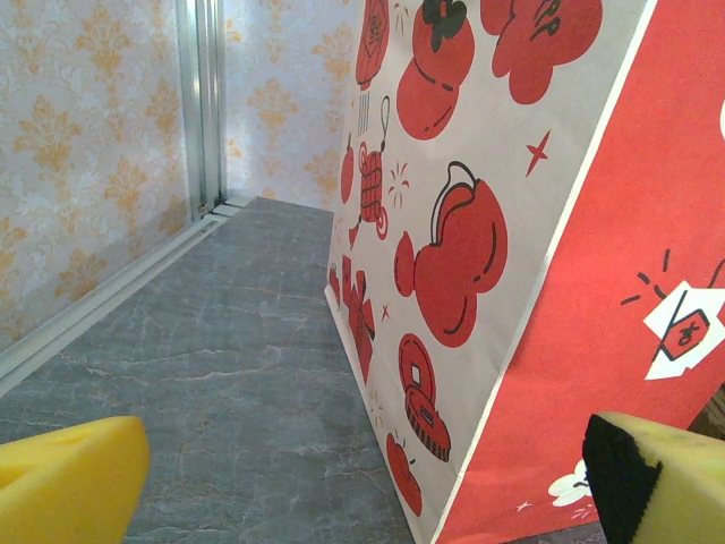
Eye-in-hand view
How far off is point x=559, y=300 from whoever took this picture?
0.122 m
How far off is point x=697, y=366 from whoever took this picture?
0.151 m
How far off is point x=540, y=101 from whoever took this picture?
0.110 m
